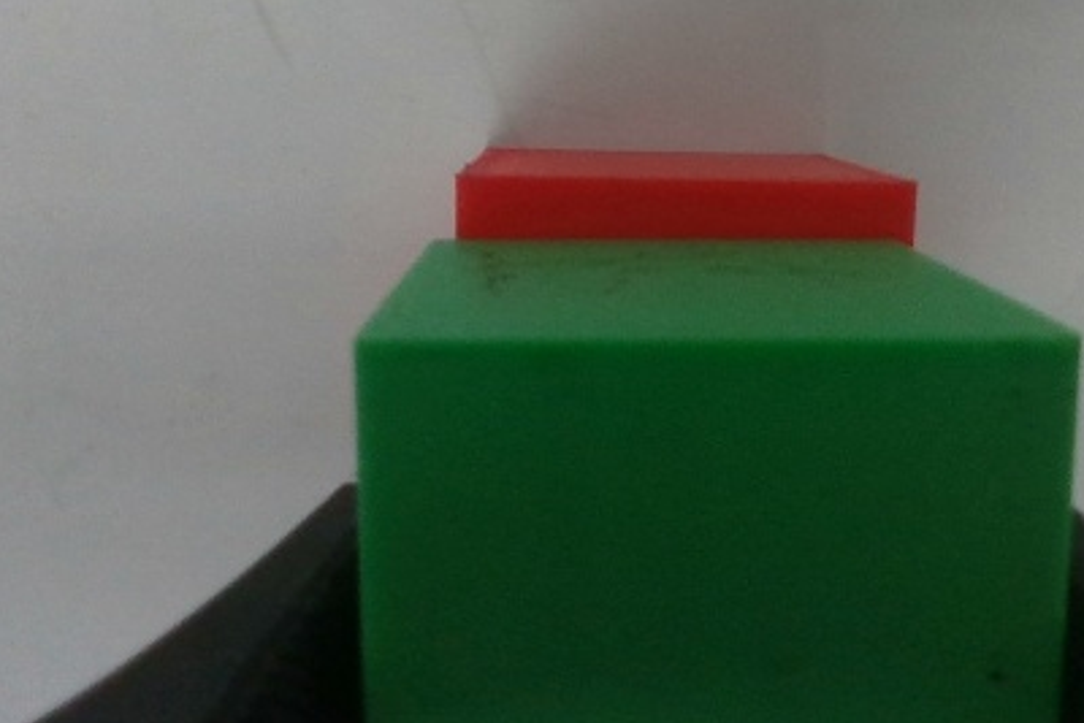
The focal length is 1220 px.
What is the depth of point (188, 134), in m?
0.173
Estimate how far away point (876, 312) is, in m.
0.101
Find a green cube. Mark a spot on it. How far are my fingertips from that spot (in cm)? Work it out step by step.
Where the fingertips would meet: pixel (675, 601), depth ≈ 11.9 cm
Green cube: pixel (716, 442), depth ≈ 8.9 cm
Ahead = object depth - fingertip depth = 8.9 - 11.9 = -3.0 cm
Right of the fingertips ≈ 0.1 cm
Down from the fingertips ≈ -2.0 cm
Distance = √(ahead² + right² + down²) = √((-3.0)² + 0.1² + (-2.0)²) = 3.6 cm
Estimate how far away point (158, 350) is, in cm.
17.7
